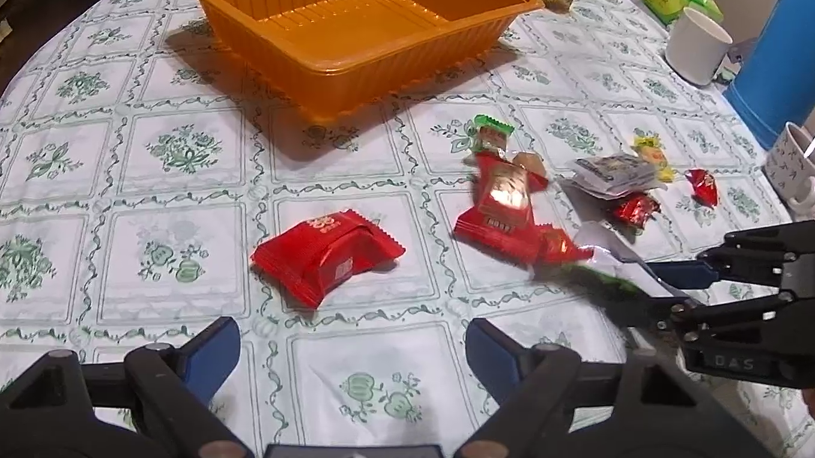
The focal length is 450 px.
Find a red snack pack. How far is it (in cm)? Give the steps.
Location: (330, 248)
Endpoints: (280, 280), (373, 223)
Span in pixels = √((373 − 280)² + (280 − 223)²) = 109 px
Actual span ≈ 5.7 cm
Depth = focal length × actual span ÷ span in pixels = 450 × 5.7 ÷ 109 = 23.5 cm
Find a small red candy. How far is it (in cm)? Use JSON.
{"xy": [634, 210], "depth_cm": 27.8}
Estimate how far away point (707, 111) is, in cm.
41.5
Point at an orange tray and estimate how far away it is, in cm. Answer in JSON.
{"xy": [340, 21], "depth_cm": 41.2}
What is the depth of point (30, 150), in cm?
27.3
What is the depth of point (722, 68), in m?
0.50
